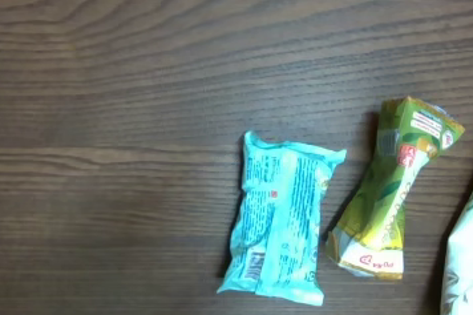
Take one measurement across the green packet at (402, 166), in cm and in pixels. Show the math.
True size ≈ 13.1 cm
Edge pixels: (358, 275), (428, 104)
Size in the image = √((428 - 358)² + (275 - 104)²) = 185 px
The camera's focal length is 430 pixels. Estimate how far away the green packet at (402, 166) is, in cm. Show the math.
Distance = focal length × true size / size in the image = 430 × 13.1 / 185 = 30.4 cm
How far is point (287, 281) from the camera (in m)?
0.335
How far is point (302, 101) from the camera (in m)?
0.353
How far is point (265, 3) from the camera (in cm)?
34.7
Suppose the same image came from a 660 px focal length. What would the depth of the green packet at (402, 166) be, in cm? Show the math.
Distance = focal length × true size / size in the image = 660 × 13.1 / 185 = 46.7 cm
